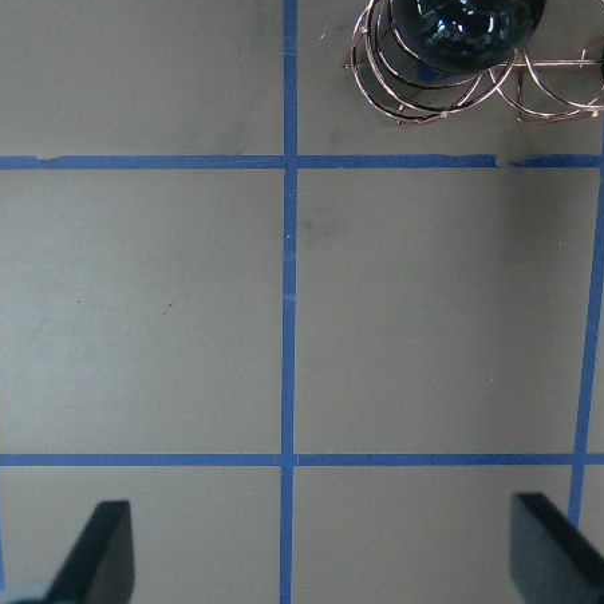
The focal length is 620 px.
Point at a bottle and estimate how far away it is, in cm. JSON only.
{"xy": [462, 15], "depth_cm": 27.6}
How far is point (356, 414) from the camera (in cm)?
50.0
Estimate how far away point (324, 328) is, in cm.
48.7
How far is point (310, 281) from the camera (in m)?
0.480
